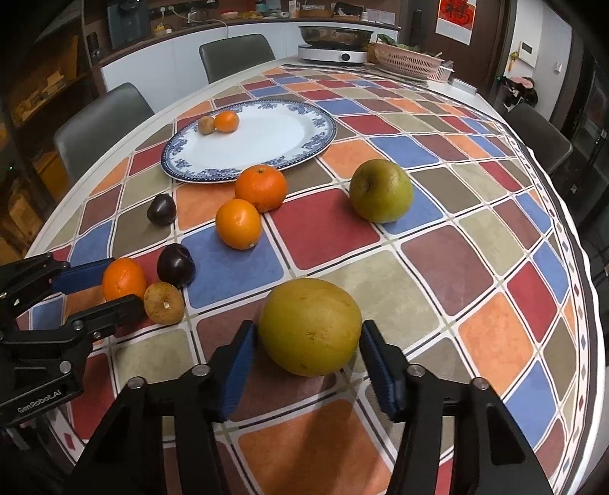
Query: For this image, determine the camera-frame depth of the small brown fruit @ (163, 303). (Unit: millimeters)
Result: 119 millimeters.
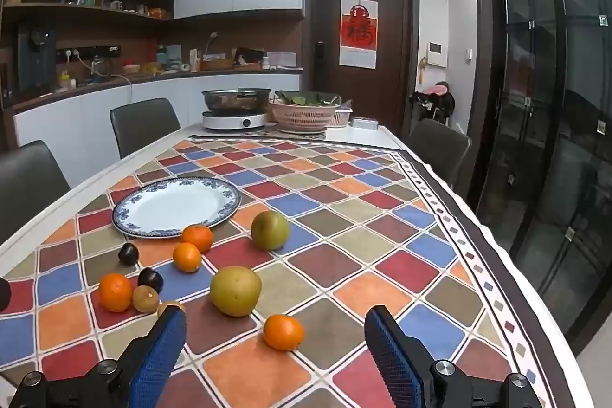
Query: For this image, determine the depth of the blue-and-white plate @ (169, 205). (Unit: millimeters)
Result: 463 millimeters.
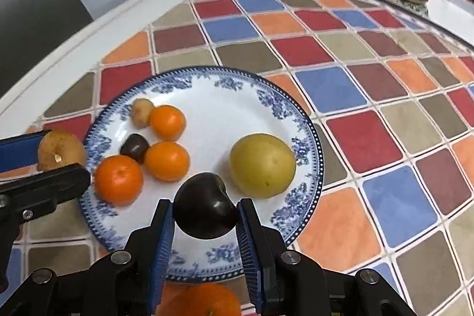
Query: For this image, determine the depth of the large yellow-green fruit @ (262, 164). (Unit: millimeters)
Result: 178 millimeters.
